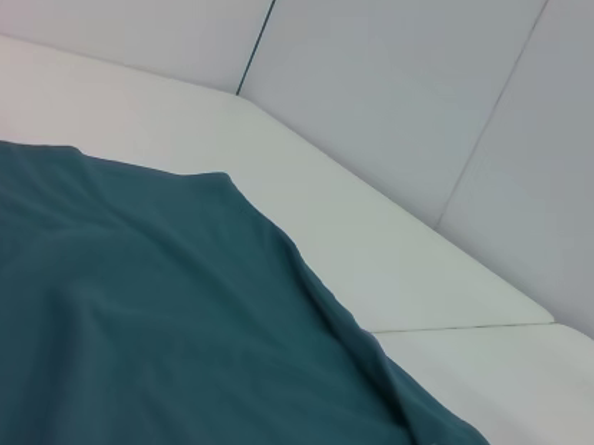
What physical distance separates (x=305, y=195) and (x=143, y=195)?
0.854 ft

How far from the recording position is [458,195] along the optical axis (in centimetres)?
102.3

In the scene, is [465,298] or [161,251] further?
[465,298]

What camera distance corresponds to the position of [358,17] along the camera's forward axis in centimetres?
113.7

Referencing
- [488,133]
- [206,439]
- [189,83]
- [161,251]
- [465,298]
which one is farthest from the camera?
[189,83]

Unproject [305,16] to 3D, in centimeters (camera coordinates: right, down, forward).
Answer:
(1.2, -28.3, 120.1)

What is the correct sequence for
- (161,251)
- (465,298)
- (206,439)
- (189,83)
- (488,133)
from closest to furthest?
1. (206,439)
2. (161,251)
3. (465,298)
4. (488,133)
5. (189,83)

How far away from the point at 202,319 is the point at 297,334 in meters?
0.073

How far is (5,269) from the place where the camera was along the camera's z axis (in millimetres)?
513

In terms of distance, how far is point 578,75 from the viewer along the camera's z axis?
36.37 inches

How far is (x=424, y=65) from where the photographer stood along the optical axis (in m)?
1.063

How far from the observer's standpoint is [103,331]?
0.492 metres

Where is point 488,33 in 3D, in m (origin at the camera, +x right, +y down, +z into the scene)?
(0.221, -0.219, 1.001)

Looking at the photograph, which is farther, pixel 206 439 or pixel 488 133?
pixel 488 133

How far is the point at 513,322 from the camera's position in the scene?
832 millimetres

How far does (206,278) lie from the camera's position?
620 millimetres

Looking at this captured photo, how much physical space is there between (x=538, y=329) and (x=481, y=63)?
0.334 m

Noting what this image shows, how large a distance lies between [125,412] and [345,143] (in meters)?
0.754

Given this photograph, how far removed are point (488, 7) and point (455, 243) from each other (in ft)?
0.907

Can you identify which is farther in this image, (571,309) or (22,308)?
(571,309)

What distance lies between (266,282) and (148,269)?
0.333 feet

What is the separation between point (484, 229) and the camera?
99.8 cm

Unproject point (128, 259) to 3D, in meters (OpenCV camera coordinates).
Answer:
(-0.113, 0.025, 0.593)
